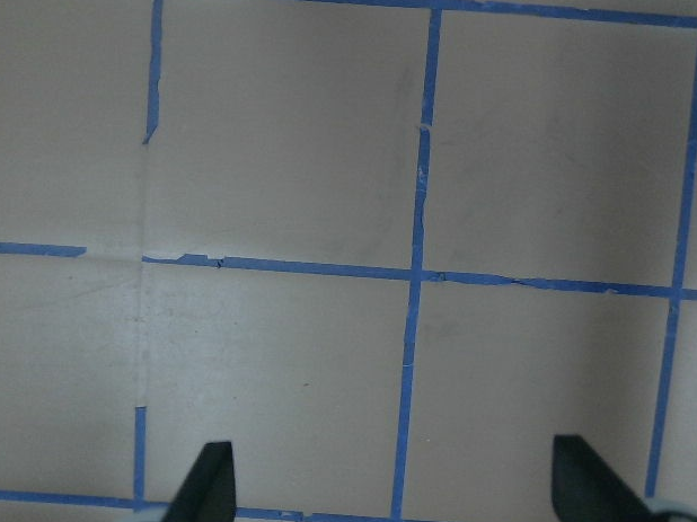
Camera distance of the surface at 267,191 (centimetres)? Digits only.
47.4
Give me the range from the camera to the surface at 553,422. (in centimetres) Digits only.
48.8
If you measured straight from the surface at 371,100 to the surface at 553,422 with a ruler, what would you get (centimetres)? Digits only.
33.9
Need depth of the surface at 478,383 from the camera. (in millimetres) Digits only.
486
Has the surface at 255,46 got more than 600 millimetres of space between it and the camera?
no
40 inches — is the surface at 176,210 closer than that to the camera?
yes
